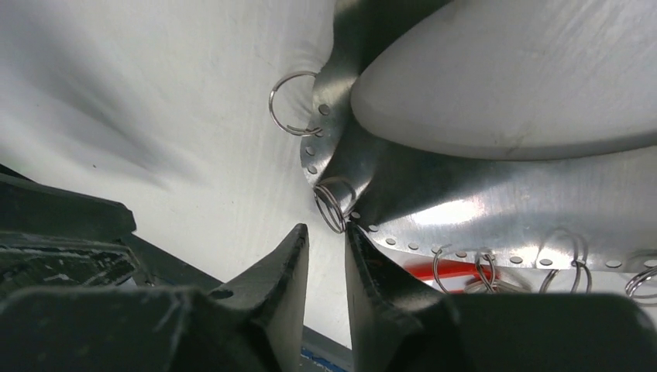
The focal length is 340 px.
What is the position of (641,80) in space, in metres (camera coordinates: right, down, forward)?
(0.075, -0.026, 0.080)

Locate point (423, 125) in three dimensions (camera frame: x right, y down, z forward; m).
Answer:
(0.030, -0.021, 0.108)

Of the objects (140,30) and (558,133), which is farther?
(140,30)

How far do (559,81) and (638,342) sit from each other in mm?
77

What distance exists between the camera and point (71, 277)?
125 millimetres

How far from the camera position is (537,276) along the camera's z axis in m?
0.128

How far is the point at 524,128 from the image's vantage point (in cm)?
9.7

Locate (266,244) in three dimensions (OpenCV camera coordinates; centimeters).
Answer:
(-3.7, 3.3, 19.6)

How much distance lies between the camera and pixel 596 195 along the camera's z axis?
3.94 inches

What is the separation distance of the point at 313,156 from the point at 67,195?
121mm

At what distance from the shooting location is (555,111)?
91 mm

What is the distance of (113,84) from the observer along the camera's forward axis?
15.3 cm

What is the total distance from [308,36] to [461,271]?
0.359 ft

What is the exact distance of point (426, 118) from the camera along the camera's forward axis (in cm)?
10.6

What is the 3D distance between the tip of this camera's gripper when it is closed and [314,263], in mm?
47

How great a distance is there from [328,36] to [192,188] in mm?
122

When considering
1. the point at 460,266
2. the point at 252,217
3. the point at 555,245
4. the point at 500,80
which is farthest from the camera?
the point at 252,217

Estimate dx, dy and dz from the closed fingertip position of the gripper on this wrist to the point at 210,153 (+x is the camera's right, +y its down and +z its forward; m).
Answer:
(-0.055, -0.035, 0.010)

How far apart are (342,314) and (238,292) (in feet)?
0.523

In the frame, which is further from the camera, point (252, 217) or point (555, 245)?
point (252, 217)

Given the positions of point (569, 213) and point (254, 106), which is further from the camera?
point (254, 106)

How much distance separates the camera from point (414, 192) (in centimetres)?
12.3

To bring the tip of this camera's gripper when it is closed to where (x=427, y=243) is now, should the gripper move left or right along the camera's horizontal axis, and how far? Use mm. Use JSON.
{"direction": "right", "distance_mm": 42}

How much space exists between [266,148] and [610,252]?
0.130 m

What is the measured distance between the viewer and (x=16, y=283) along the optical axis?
0.380 ft

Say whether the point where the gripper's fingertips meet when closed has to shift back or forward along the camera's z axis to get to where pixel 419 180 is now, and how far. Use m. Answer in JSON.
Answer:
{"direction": "back", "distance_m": 0.030}

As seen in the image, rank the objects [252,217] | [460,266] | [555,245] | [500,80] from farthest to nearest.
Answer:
[252,217] → [460,266] → [555,245] → [500,80]
